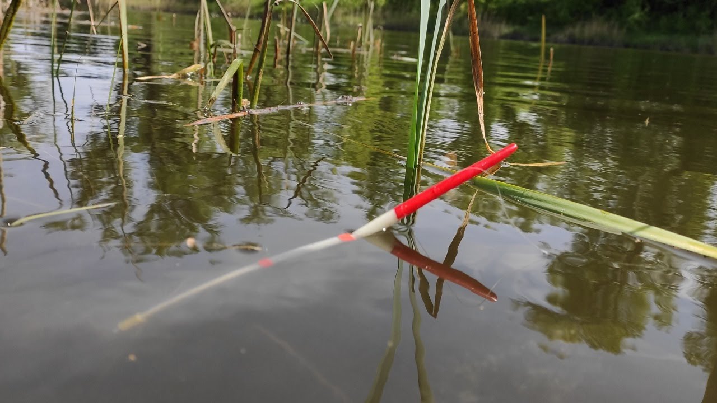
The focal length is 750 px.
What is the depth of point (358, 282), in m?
0.282
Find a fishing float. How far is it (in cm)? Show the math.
Pixel: (340, 237)
Edges: (117, 329), (515, 148)
Size in the image = √((515 - 117)² + (329 - 148)²) = 437 px
Actual size ≈ 17.5 cm
Distance = focal length × actual size / size in the image = 750 × 17.5 / 437 = 30.0 cm
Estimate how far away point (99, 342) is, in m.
0.235
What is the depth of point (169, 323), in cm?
24.6
